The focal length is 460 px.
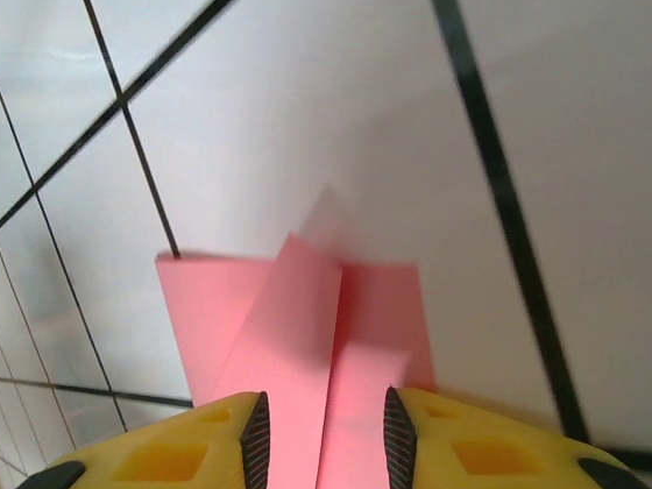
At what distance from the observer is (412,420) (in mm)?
75

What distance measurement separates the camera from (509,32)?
6.5cm

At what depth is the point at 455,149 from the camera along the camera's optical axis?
0.075m

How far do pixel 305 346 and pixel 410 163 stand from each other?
54 mm

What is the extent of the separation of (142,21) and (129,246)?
0.073 metres

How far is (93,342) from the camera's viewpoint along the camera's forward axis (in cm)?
20.9

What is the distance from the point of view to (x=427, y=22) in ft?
0.235

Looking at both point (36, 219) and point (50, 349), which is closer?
point (36, 219)

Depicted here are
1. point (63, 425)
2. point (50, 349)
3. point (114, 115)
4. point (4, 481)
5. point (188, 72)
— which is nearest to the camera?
point (188, 72)

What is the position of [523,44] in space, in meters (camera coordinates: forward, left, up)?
(0.064, -0.028, 0.028)

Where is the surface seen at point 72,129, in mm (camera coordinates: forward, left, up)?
(162, 91, 41)

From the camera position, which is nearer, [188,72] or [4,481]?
[188,72]

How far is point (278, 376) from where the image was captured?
0.122 meters

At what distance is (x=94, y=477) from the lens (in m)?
0.060

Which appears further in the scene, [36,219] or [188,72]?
[36,219]

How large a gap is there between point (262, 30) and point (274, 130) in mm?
20

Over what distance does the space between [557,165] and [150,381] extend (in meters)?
0.165

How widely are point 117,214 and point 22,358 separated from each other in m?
0.220

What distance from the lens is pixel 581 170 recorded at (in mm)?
64

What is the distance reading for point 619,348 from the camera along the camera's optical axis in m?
0.067

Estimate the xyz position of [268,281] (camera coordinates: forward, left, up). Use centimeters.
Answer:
(11.4, 1.4, -0.9)

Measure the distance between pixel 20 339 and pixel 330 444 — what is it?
273 millimetres

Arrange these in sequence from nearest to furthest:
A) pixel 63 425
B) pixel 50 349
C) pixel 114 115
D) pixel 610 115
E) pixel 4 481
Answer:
pixel 610 115 < pixel 114 115 < pixel 50 349 < pixel 63 425 < pixel 4 481
